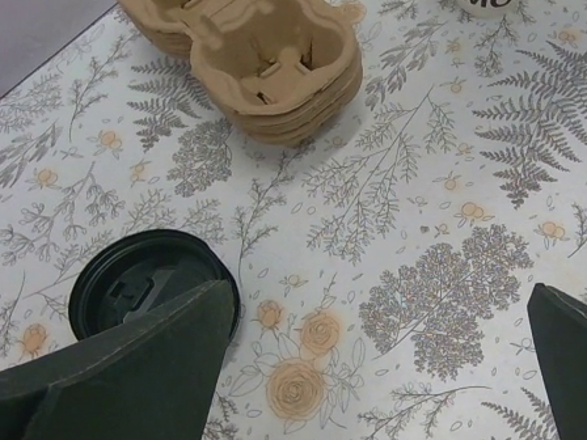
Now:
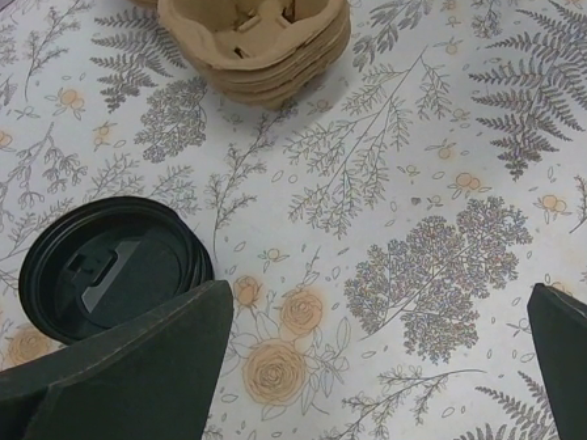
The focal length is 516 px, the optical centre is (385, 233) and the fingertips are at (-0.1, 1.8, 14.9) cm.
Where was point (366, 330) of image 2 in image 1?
[379, 350]
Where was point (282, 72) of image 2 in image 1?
[301, 115]
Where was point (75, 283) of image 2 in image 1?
[116, 308]
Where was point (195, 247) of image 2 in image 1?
[223, 274]
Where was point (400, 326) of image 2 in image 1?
[410, 346]
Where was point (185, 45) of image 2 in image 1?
[214, 93]
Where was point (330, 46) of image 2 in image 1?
[344, 91]
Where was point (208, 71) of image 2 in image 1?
[235, 115]
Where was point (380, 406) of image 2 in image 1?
[393, 420]
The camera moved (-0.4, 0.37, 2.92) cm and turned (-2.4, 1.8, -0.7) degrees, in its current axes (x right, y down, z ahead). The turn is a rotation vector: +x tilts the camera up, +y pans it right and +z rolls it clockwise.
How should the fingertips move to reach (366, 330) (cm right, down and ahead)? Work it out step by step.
Same point in image 1: (379, 350)
Lens distortion: small
Corrected for the turn = (379, 350) rotated by (2.4, -1.8, 0.7) degrees = (362, 327)
Shift in x = 362 - 366 = -4 px, too small to triangulate
Estimated depth ≈ 32.6 cm
Right of the camera = (x - centre x) * depth / focal length = (366 - 385) * 32.6 / 516 = -1.2 cm
Down from the camera = (y - centre y) * depth / focal length = (330 - 233) * 32.6 / 516 = 6.1 cm
Offset = (right, down, depth) - fingertips = (-1.2, 6.1, 32.6) - (-0.1, 1.8, 14.9) = (-1.1, 4.3, 17.7) cm
Between the fingers? no
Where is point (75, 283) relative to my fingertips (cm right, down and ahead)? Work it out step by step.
Same point in image 1: (116, 308)
Lens distortion: small
Corrected for the turn = (116, 308) rotated by (2.4, -1.8, 0.7) degrees = (96, 284)
Shift in x = 96 - 75 = 21 px
Pixels from centre = 96 - 385 = -289 px
Depth = (focal length * move right - pixels from centre * move ahead) / shift = (516 * (-0.4) - (-289) * 2.92) / 21 = (-206.4 - (-843.88)) / 21 = 637.48 / 21 = 30.4 cm
Right of the camera ≈ -18.5 cm
Down from the camera ≈ 3.0 cm
Offset = (right, down, depth) - fingertips = (-18.5, 3.0, 30.4) - (-0.1, 1.8, 14.9) = (-18.4, 1.2, 15.5) cm
Between the fingers? no
